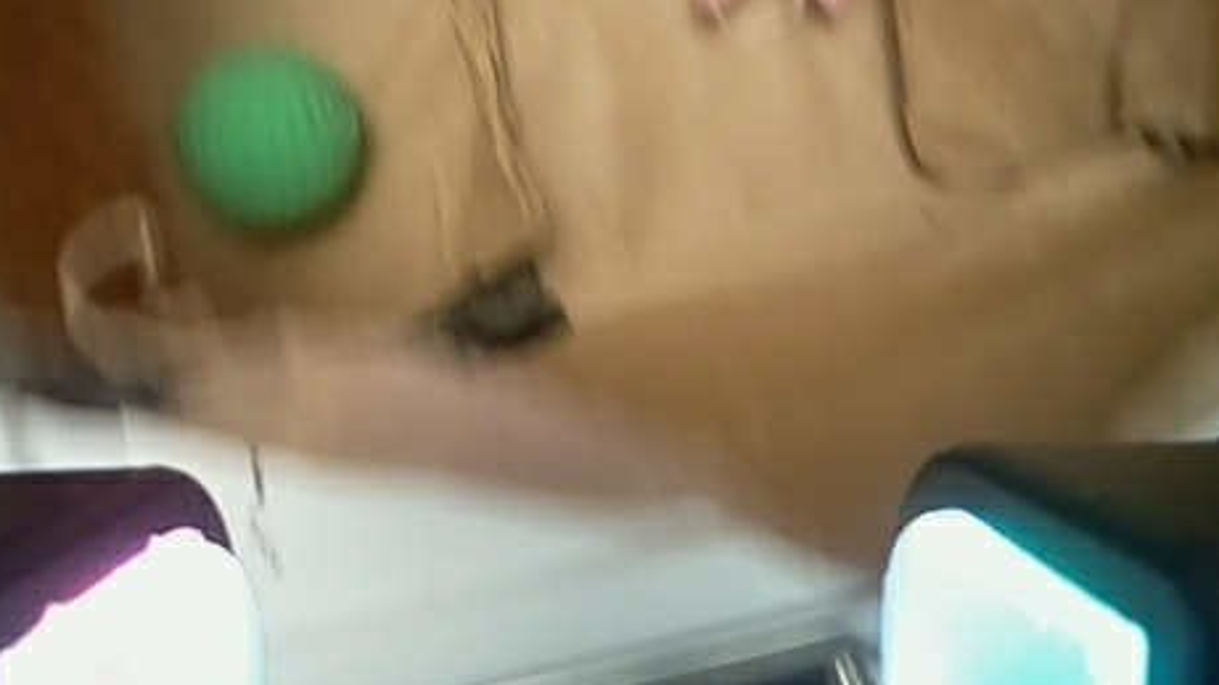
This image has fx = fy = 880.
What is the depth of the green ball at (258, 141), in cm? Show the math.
Physical span ≈ 4.5 cm
Opposite edges: (175, 141), (363, 141)
Span in pixels = 363 - 175 = 188 px
Depth = focal length * physical span / span in pixels = 880 * 4.5 / 188 = 21.1 cm
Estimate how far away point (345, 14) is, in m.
0.226
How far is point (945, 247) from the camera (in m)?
0.221
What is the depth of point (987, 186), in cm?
22.8
